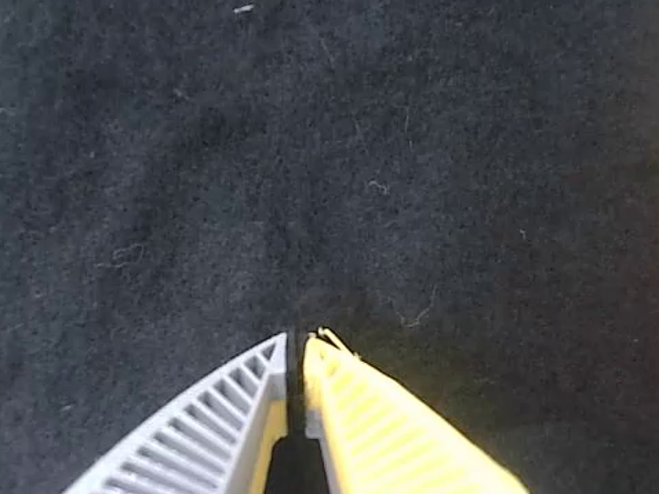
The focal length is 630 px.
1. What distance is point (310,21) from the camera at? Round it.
6 inches.
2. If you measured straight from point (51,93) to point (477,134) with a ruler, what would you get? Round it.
4 inches.
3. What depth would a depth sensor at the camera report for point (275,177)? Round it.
5 inches.
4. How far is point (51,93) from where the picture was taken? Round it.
5 inches.
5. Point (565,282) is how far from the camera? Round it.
5 inches.
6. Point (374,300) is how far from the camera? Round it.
5 inches.
